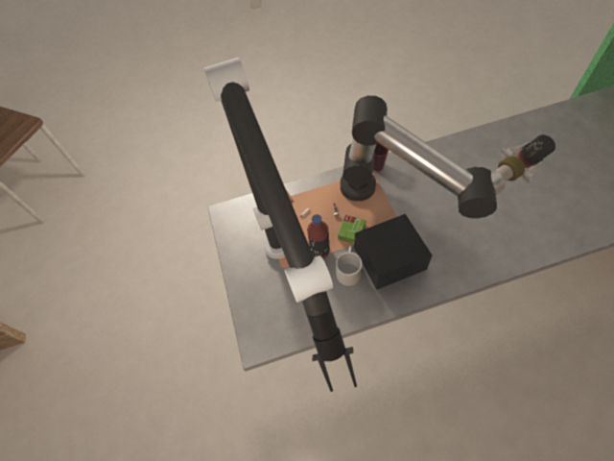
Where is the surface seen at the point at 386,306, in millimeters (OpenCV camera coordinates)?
(235, 227, 1190)

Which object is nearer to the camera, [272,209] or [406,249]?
[272,209]

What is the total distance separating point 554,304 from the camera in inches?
74.26

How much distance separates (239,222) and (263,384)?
2.720 ft

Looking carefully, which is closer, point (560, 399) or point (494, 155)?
point (494, 155)

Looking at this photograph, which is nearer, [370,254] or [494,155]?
[370,254]

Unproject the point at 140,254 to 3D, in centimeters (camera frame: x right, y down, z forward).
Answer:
(-92.5, 13.6, 222.3)

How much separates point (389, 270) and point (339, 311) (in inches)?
7.67

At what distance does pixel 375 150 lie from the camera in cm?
144.5

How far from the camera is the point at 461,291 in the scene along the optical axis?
1.196 meters

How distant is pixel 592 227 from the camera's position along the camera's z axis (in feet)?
4.181

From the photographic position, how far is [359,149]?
48.01 inches

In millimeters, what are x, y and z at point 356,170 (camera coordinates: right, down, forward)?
(158, -191, 1276)

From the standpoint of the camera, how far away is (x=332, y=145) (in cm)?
254.5

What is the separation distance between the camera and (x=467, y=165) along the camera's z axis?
4.748 ft

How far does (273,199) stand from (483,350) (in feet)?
4.755

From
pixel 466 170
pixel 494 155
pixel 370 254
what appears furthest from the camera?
pixel 494 155

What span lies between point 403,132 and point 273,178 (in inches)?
18.89

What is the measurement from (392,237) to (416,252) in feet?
0.270

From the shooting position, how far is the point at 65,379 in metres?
1.886

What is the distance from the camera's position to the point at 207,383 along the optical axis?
1.824 m

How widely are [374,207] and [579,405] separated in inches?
48.55

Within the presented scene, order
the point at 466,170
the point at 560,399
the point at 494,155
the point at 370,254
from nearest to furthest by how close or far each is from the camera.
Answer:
1. the point at 466,170
2. the point at 370,254
3. the point at 494,155
4. the point at 560,399
